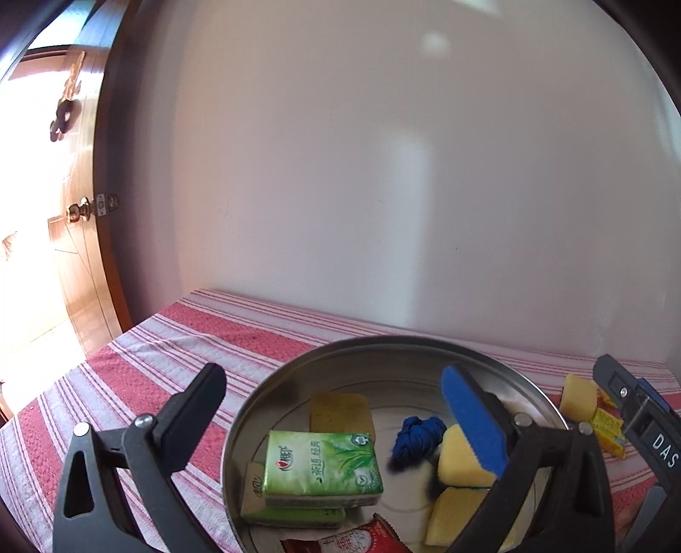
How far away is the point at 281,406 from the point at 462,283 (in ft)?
0.937

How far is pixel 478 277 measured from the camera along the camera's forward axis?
0.329 metres

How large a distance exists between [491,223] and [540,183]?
0.327 feet

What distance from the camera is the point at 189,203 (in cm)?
44.6

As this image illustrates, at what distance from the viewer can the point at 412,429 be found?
0.182m

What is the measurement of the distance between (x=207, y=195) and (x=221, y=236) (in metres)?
0.084

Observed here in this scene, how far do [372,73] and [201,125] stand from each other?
1.057 feet

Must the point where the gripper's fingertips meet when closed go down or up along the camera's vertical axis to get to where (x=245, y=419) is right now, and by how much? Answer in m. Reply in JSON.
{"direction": "down", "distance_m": 0.055}

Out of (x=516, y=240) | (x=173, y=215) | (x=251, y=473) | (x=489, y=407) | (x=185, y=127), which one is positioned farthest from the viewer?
(x=173, y=215)

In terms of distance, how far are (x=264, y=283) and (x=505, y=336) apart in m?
0.415

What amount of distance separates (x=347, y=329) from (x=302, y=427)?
0.193 m

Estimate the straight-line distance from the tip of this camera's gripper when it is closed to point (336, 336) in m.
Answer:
0.232

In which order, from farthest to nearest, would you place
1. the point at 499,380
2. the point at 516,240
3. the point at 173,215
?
the point at 173,215
the point at 516,240
the point at 499,380

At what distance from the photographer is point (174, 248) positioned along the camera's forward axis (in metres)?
0.503

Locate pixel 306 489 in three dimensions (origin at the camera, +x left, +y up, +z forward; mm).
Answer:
(15, -107, 109)

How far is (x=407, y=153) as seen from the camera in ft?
0.990

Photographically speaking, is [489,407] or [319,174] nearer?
[489,407]

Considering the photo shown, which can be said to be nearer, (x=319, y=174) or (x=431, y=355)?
(x=431, y=355)

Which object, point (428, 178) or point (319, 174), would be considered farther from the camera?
point (319, 174)

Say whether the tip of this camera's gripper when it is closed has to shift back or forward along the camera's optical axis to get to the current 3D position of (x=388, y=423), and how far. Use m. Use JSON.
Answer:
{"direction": "forward", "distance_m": 0.086}

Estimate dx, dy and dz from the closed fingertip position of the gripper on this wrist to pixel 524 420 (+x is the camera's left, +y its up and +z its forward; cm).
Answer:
(-6.1, -0.7, -7.1)

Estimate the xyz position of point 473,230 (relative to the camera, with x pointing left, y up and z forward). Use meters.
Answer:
(-0.185, 0.079, 0.310)

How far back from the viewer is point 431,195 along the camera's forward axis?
0.313 meters

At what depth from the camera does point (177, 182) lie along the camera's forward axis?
1.433 feet

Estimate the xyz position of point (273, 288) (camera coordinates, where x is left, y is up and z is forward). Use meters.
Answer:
(0.108, 0.002, 0.451)

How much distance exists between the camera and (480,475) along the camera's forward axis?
123 millimetres

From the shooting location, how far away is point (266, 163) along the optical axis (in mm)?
368
